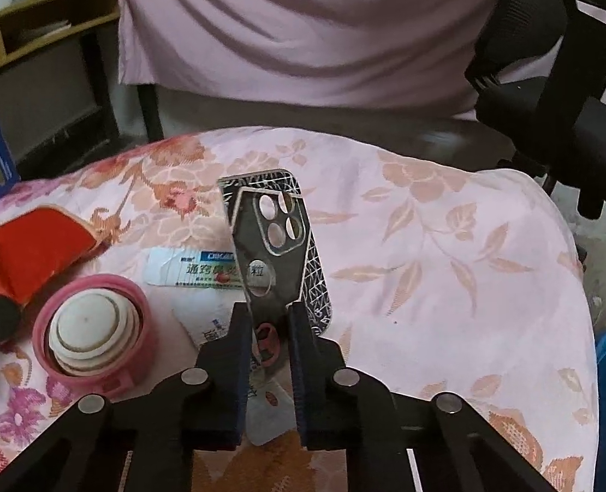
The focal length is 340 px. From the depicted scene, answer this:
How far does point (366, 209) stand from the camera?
7.34 inches

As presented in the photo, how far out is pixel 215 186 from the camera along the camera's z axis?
0.203m

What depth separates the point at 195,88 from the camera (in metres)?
0.953

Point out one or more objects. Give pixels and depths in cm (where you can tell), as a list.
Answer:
- floral-covered bench (459, 255): 16.4 cm
- phone case (279, 244): 12.7 cm
- pink lid (96, 334): 11.3 cm
- sachet (191, 268): 16.8 cm
- office chair (595, 91)

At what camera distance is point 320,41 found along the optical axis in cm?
77.7

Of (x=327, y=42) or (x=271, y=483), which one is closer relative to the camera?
(x=271, y=483)

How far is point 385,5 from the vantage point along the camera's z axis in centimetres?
66.3

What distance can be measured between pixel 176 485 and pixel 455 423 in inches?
2.41

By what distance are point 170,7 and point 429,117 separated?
842 millimetres

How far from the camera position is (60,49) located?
0.897 m

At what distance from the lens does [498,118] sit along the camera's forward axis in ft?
1.436

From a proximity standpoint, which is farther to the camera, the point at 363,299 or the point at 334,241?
the point at 334,241

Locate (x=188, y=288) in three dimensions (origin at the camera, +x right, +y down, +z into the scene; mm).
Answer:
(-57, 22, 160)

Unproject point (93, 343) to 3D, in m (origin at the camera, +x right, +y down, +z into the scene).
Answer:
(-0.081, 0.040, 0.109)

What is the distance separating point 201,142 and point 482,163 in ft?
3.131

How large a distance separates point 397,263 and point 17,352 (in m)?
0.199

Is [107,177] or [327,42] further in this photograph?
[327,42]

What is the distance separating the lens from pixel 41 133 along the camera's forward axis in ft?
3.194
